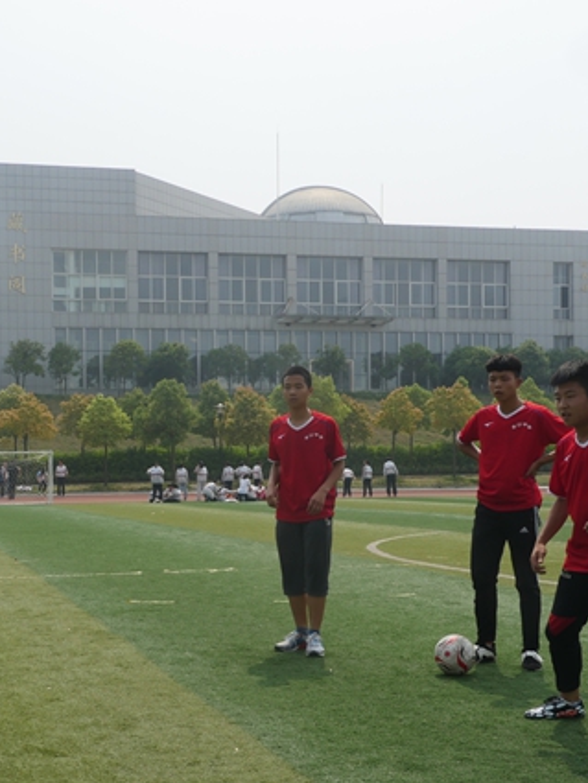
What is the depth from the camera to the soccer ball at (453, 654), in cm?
768.4
